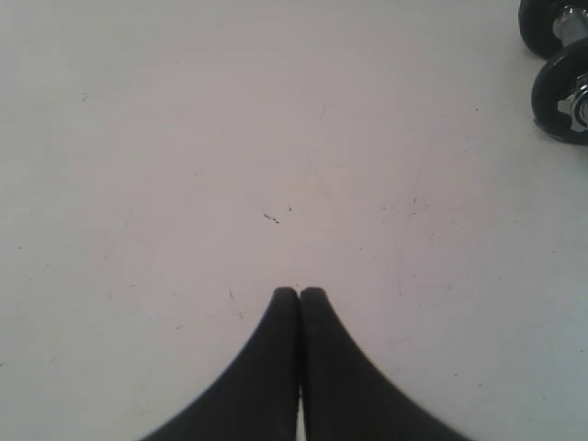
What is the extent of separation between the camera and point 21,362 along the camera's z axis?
9.40 inches

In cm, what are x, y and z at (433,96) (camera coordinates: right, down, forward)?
(13.9, -10.3, 44.9)

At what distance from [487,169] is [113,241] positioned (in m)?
0.286

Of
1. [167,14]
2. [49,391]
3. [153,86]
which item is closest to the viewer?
[49,391]

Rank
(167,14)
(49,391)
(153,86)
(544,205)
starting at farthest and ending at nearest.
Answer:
(167,14)
(153,86)
(544,205)
(49,391)

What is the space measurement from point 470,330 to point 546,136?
0.754 feet

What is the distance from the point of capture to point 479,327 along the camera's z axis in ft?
0.833

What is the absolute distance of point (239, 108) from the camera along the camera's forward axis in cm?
42.8

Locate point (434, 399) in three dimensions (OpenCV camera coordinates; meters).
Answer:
(0.069, 0.098, 0.224)

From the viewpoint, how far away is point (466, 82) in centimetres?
47.1

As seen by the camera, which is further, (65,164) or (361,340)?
(65,164)

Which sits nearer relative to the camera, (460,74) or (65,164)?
(65,164)

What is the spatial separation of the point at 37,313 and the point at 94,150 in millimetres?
159

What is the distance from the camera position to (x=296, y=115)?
1.378 ft

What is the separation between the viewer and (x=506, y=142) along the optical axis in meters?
0.391

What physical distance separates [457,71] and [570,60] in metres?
0.150

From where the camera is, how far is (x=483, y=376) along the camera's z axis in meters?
0.233

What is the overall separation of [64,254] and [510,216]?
30.2cm

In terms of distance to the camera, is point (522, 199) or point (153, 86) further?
point (153, 86)

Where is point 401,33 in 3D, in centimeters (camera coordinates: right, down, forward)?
(13.2, -20.2, 55.2)

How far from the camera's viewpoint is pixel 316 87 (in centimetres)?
45.6

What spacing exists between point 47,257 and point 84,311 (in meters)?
0.055

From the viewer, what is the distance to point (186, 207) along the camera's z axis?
0.327m
